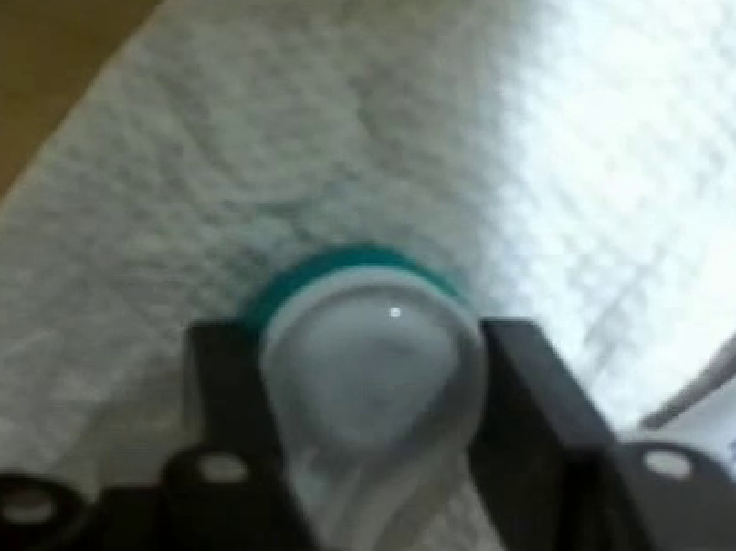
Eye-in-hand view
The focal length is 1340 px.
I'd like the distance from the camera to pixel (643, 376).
Roughly 7.4 in from the viewpoint.
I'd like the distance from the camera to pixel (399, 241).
Roughly 6.9 in from the viewpoint.
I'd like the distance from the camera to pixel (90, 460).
Roughly 7.0 in from the viewpoint.
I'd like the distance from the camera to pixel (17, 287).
Roughly 6.7 in from the viewpoint.
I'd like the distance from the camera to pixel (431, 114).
Roughly 6.7 in from the viewpoint.
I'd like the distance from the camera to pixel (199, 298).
Roughly 6.8 in from the viewpoint.
